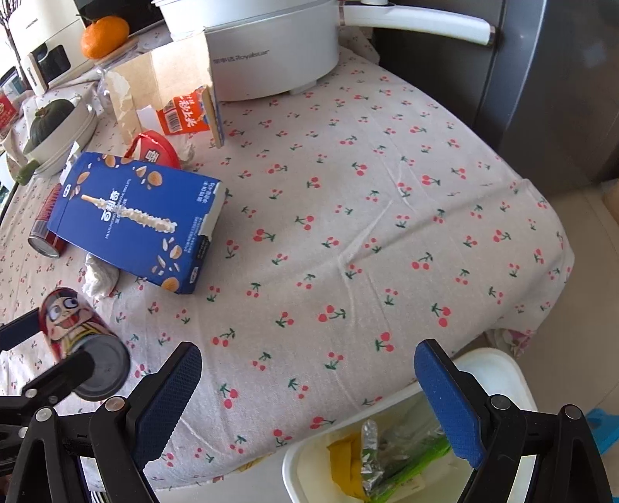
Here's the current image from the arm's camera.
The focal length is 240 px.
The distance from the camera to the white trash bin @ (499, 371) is 7.7 in.
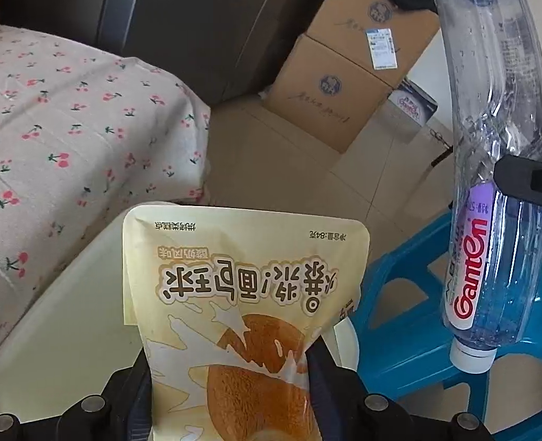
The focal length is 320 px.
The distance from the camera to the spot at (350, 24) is 32.1 in.
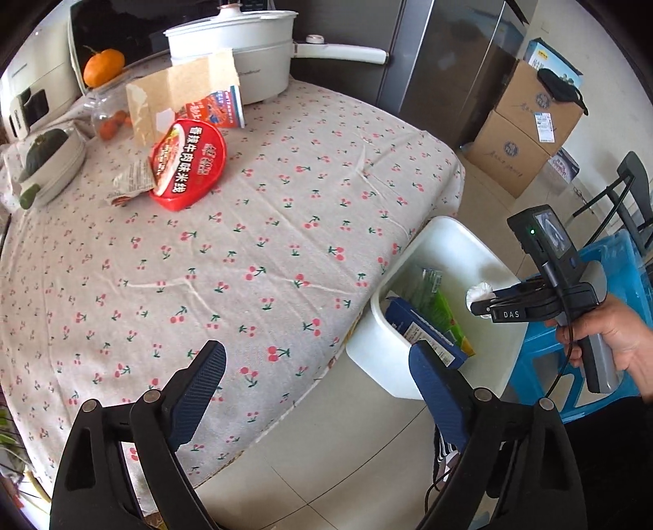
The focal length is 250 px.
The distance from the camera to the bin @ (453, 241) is 14.2 in.
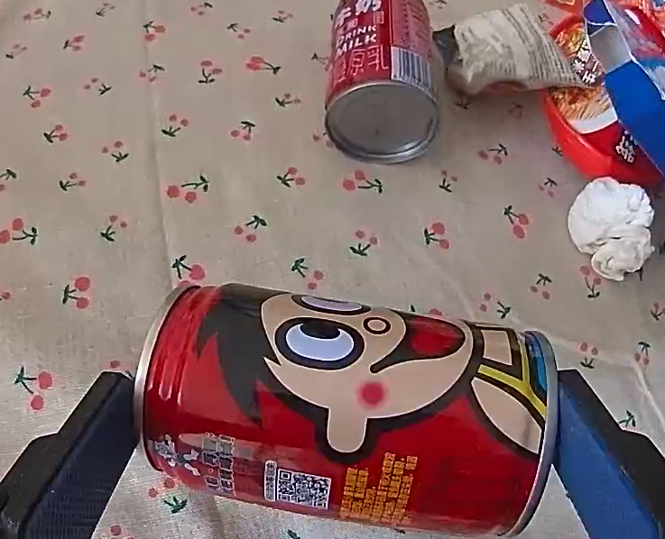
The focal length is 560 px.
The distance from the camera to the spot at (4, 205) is 8.2 in.
